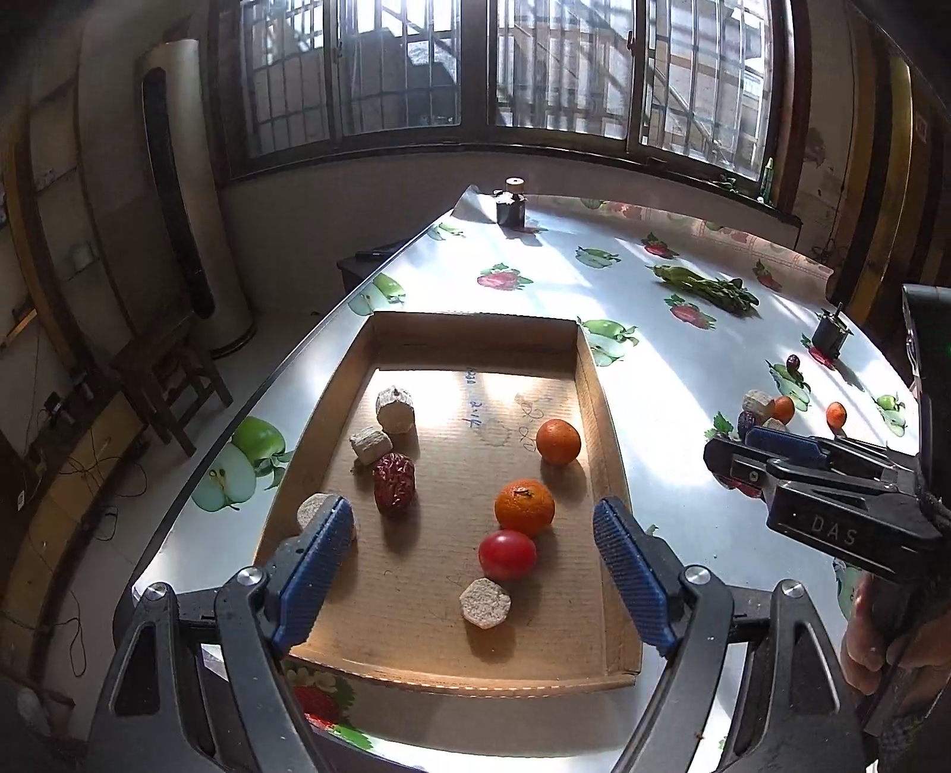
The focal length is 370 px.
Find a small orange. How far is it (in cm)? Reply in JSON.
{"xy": [523, 505], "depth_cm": 20.2}
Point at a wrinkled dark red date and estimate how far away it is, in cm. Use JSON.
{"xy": [394, 473], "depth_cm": 22.1}
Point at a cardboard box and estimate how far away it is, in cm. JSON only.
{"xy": [483, 379], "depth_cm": 32.2}
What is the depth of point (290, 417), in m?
0.279
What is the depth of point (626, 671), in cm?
13.4
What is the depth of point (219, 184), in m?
1.297
